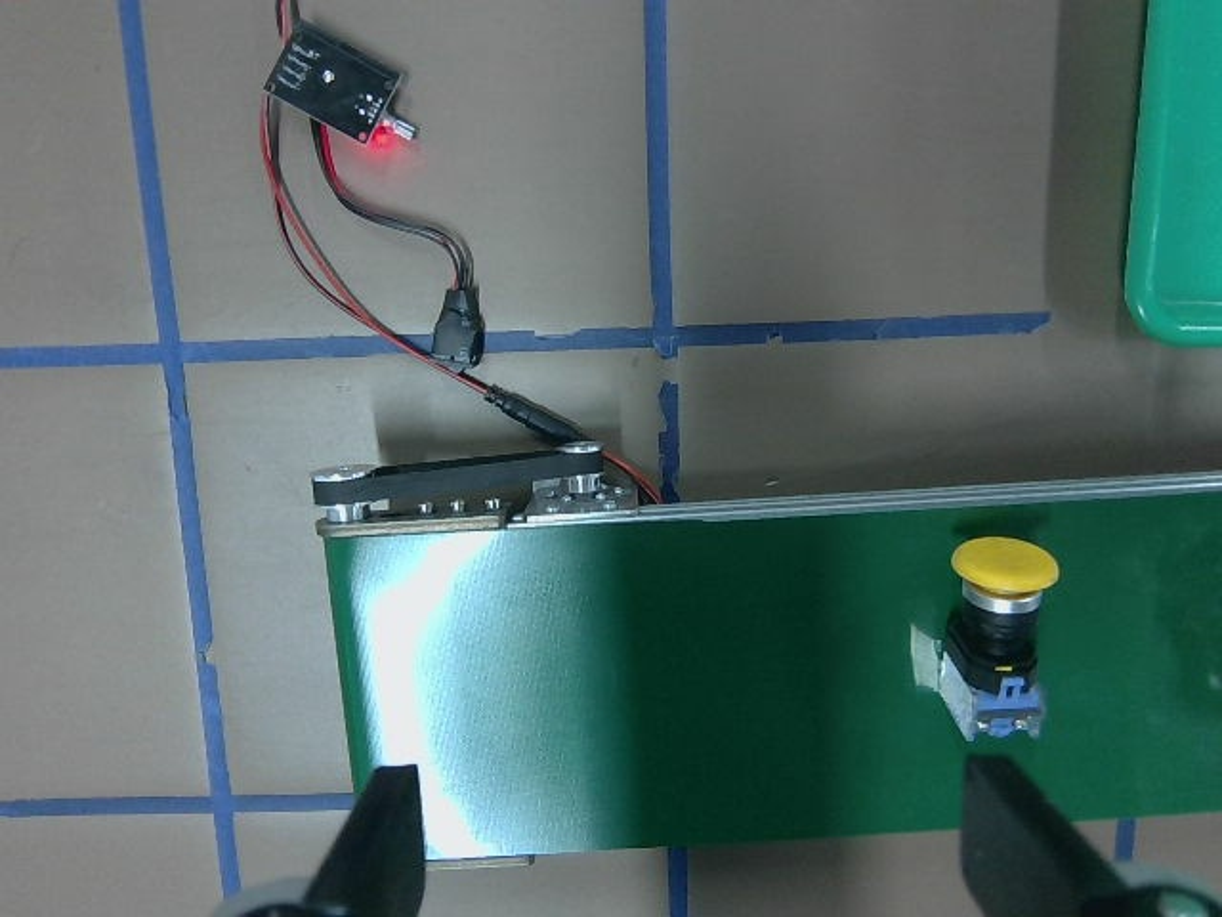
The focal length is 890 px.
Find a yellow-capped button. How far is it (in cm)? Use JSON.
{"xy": [999, 564], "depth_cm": 35.8}
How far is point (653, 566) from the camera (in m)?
0.372
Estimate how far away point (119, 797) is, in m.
0.472
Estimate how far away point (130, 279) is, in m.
0.424
